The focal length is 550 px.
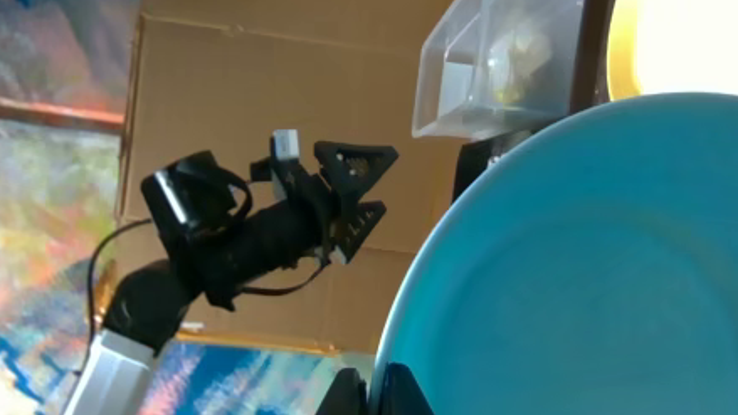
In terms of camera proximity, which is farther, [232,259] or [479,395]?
[232,259]

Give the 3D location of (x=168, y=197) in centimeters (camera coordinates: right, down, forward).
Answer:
(-17.5, -0.9, 47.5)

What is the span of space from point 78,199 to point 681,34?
1.04m

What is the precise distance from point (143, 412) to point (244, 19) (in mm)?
808

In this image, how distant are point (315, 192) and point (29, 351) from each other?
89.2 centimetres

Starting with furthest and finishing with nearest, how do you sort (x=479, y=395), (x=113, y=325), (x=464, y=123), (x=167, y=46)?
(x=167, y=46) > (x=464, y=123) > (x=113, y=325) > (x=479, y=395)

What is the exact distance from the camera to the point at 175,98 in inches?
40.85

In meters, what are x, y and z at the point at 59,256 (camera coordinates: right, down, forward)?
(-0.606, 0.096, 1.055)

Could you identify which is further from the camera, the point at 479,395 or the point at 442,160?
the point at 442,160

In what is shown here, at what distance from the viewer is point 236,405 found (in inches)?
43.58

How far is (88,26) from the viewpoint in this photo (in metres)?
1.04

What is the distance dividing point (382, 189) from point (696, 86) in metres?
0.77

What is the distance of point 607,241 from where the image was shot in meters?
0.13

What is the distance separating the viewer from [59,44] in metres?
1.04

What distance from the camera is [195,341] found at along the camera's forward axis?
109.6 cm

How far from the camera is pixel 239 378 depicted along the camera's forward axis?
1106mm

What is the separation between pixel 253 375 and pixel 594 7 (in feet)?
3.04

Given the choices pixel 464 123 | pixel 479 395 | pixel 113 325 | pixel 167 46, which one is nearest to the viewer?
pixel 479 395

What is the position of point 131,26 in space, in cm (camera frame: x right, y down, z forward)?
(-45.5, -34.8, 104.1)

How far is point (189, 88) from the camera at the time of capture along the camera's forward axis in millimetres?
1038

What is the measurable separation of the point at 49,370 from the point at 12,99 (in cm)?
53.5

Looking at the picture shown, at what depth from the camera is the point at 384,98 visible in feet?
3.49

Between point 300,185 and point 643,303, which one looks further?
point 300,185
